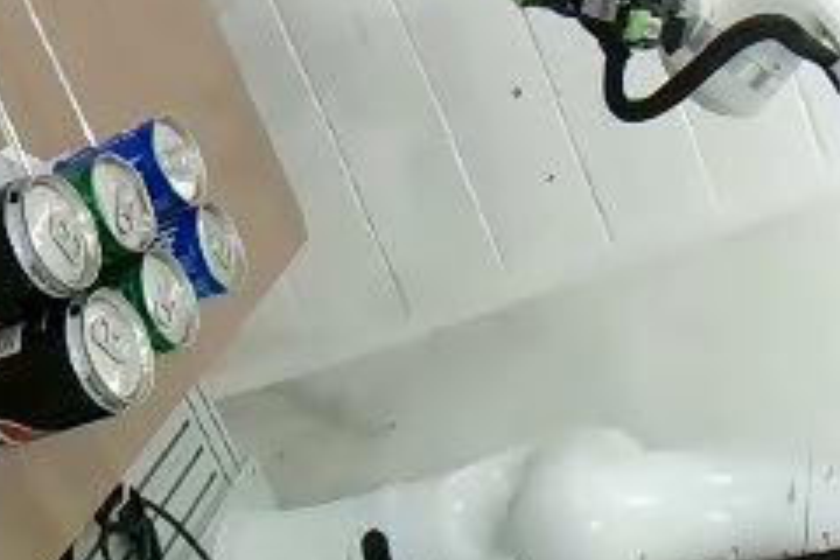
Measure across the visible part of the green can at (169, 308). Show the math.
Physical size ≈ 5.0 cm
Edge pixels: (131, 260), (192, 337)
Size in pixels = √((192 − 131)² + (337 − 260)²) = 98 px
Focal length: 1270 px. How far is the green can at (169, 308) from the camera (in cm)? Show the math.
Depth = focal length × physical size / size in pixels = 1270 × 5.0 / 98 = 64.8 cm
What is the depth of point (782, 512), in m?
0.94
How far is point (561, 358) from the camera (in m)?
2.15
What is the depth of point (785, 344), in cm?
199.7
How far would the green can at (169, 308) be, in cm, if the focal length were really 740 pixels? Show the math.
Depth = focal length × physical size / size in pixels = 740 × 5.0 / 98 = 37.8 cm
